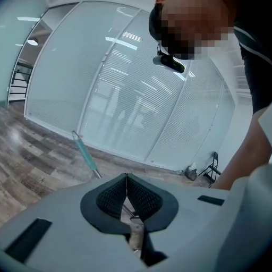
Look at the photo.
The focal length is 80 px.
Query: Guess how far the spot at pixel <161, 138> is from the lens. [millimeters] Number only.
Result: 1154
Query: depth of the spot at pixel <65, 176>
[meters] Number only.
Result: 0.438
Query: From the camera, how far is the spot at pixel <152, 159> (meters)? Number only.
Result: 1.249
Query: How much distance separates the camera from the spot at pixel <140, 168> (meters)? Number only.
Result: 1.084
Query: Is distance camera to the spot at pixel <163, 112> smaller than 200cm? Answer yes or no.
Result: Yes
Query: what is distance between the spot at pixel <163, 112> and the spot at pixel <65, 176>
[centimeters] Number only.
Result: 125.9
